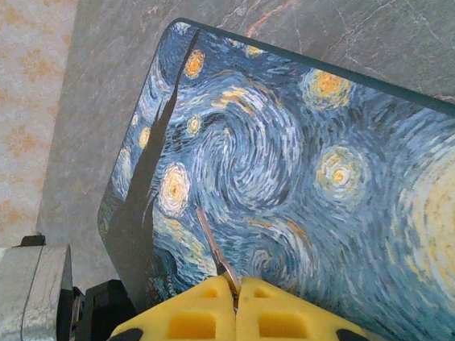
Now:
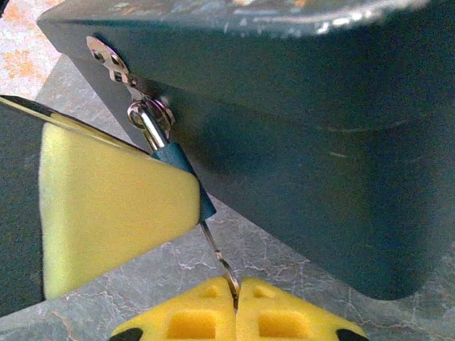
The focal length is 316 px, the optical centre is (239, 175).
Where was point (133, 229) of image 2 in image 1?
out of view
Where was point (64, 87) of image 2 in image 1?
[68, 162]
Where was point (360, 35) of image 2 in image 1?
moved
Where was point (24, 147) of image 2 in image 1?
out of view
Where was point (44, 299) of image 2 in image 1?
moved
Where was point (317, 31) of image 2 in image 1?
moved
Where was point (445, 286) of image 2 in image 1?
out of view
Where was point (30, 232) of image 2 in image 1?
out of view
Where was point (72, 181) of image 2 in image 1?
out of view
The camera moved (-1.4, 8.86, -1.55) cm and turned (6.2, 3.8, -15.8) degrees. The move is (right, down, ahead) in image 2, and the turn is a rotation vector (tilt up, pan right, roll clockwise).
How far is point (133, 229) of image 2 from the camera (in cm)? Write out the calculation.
Same point in image 1: out of view, so can't triangulate
Estimated depth ≈ 7.4 cm
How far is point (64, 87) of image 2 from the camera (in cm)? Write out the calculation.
Same point in image 1: (68, 162)
Lens distortion: small
Corrected for the turn = (68, 162) rotated by (-6.2, -3.8, 15.8) degrees = (47, 145)
Disparity in y = 145 − 87 = 58 px
Pixels from centre = 145 − 175 = -30 px
Depth = (focal length × move down − pixels from centre × move ahead) ÷ disparity = (316 × 8.86 − (-30) × (-1.55)) ÷ 58 = (2799.76 − 46.5) ÷ 58 = 2753.26 ÷ 58 = 47.5 cm
